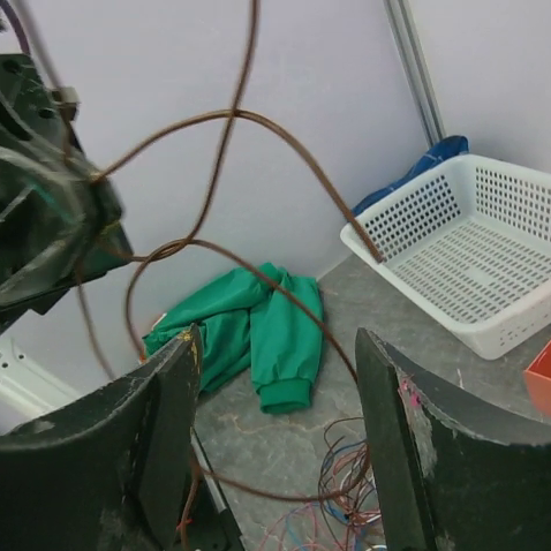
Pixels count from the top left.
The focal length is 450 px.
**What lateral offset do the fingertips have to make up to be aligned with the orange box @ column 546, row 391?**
right: 0.264 metres

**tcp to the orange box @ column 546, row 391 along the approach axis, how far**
approximately 0.120 metres

